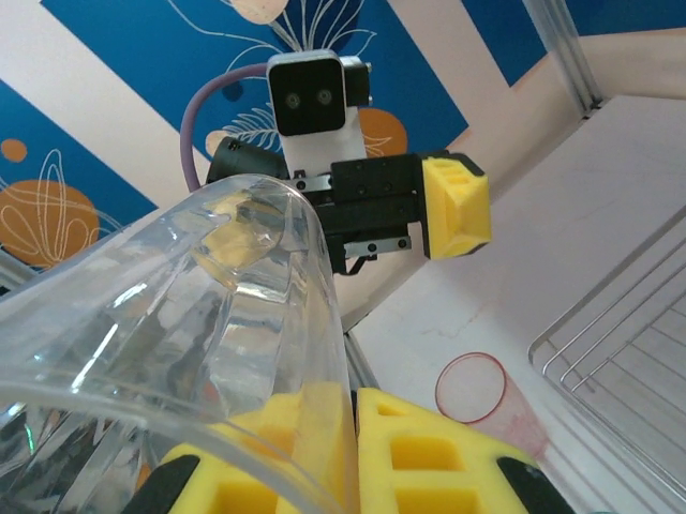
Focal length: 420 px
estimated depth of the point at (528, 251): 70.2 cm
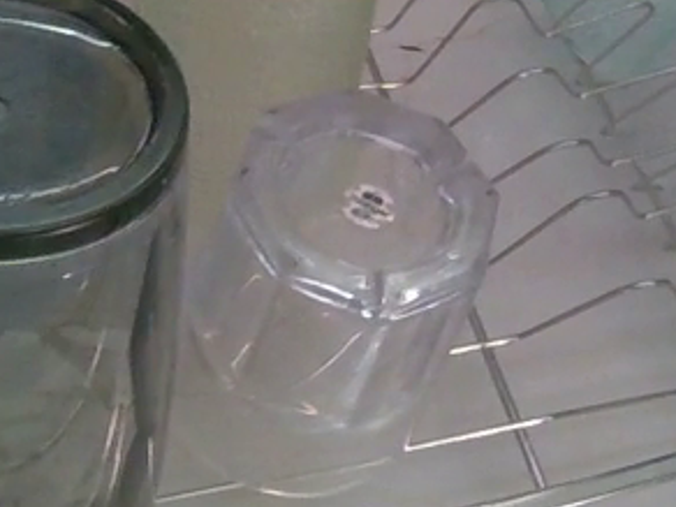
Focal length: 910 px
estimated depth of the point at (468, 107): 41.4 cm
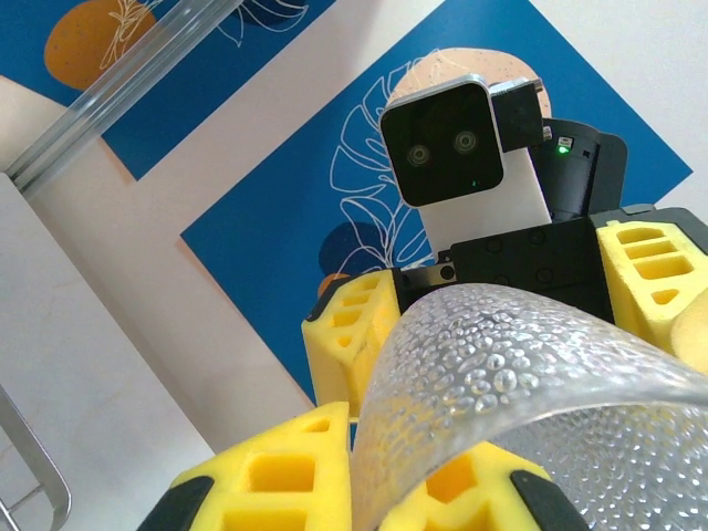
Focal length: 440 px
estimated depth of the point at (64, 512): 24.8 cm
